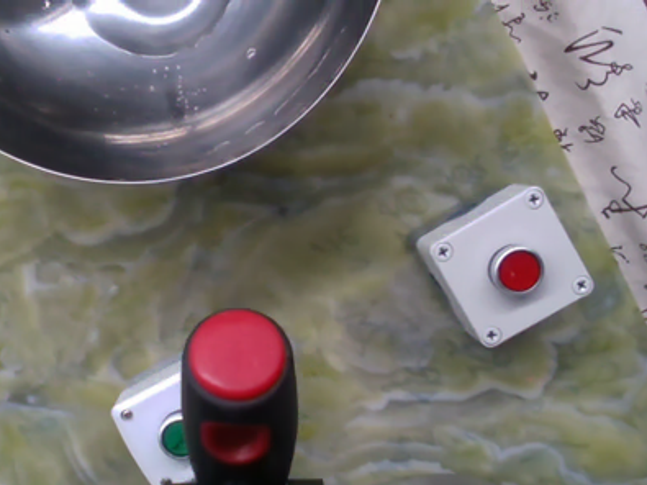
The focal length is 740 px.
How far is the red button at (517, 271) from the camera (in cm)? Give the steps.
Real size ≈ 2.5 cm
Opposite edges: (497, 271), (541, 271)
Size in pixels = 541 − 497 = 44 px
Depth = focal length × real size ÷ size in pixels = 740 × 2.5 ÷ 44 = 42.0 cm
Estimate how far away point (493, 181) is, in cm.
51.4
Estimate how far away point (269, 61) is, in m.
0.447
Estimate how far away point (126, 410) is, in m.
0.470
